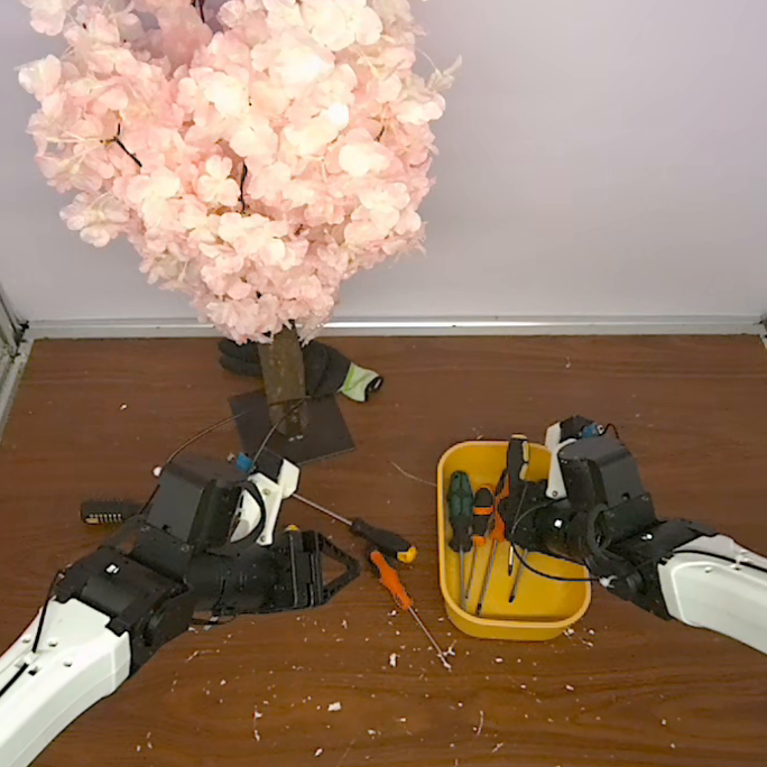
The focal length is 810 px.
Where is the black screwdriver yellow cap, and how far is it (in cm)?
(407, 555), 96.6 cm
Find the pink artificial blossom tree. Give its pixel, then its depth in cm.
(259, 126), 62.3 cm
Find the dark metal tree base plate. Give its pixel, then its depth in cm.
(324, 433), 111.3 cm
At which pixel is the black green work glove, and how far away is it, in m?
(329, 373), 1.155 m
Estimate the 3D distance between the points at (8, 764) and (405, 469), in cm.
67.3
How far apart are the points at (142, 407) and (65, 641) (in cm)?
64.4
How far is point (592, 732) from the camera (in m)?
0.86
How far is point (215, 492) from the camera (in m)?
0.63
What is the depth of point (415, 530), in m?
1.01
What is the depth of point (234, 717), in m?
0.87
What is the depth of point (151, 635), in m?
0.57
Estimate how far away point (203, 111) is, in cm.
61.7
